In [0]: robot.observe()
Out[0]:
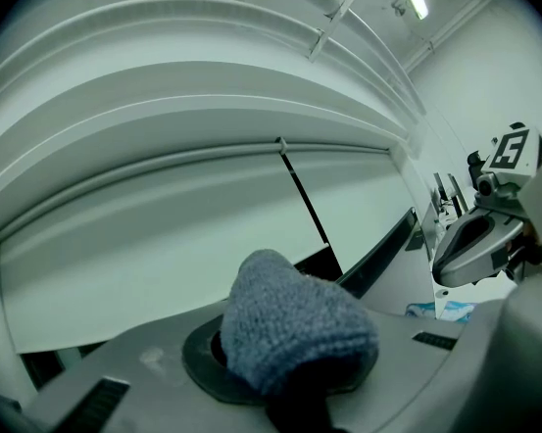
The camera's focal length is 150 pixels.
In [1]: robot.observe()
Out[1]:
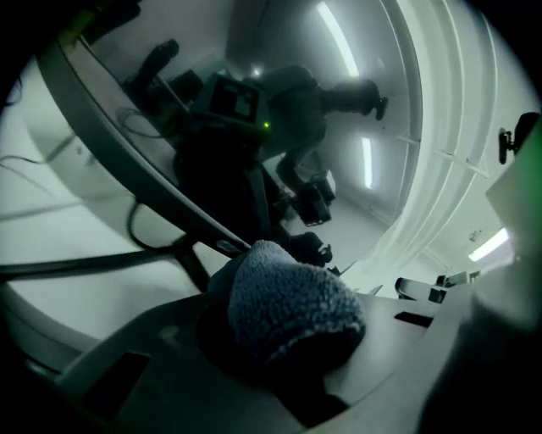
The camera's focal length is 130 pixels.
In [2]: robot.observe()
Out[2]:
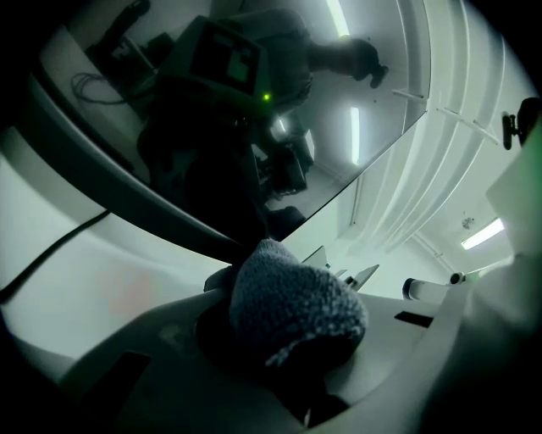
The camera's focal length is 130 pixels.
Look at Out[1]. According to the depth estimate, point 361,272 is 89.7 inches from the camera.
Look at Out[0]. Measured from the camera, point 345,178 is 36.4 inches away.
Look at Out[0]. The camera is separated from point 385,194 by 43.8 inches.
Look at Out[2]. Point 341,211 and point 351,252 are 63.6 inches apart.
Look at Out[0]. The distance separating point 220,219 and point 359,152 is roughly 52.5 inches.
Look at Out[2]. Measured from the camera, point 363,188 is 43.3 inches away.
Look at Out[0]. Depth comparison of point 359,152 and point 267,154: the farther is point 359,152.
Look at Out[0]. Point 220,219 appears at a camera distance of 21.0 inches.
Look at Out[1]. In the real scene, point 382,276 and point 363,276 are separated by 16.7 inches, point to point.
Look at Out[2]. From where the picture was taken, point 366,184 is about 40.9 inches away.
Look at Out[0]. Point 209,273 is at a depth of 18.0 inches.
